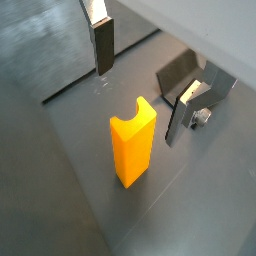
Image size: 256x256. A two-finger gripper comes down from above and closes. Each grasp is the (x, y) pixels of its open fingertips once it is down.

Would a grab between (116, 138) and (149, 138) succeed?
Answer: No

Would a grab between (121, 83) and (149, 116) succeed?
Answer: No

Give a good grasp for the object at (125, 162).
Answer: [[103, 138], [163, 138]]

